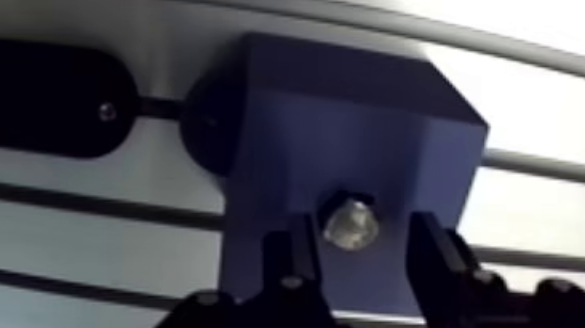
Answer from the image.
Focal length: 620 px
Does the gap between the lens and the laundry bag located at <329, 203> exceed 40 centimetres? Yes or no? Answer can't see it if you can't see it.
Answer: can't see it
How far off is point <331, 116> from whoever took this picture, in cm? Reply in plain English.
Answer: Seen from the camera, point <331, 116> lies at a depth of 17.4 centimetres.
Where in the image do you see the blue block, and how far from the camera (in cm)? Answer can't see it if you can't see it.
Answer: <355, 133>, 17.7 centimetres
